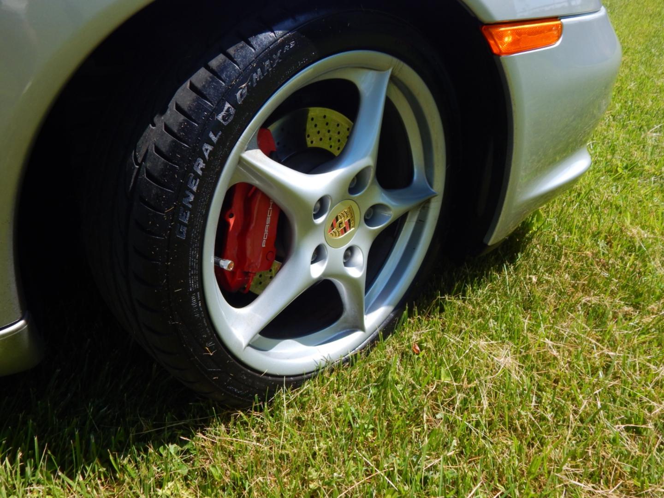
Tell me how wide the car wheel at (281,202) is. A rough figure will do. Answer: About 0.6 m across.
I need the length of the silver alloy wheel at (313,228). A rough figure will do. Answer: I'd say 0.5 m.
Roughly how long would you say the red brake caliper at (247,230) is? A rough figure will do. Answer: Around 0.2 m, longest side.
Length of the brake rotor at (298,143)? A rough figure will do. Answer: I'd put the brake rotor at (298,143) at 0.3 m.
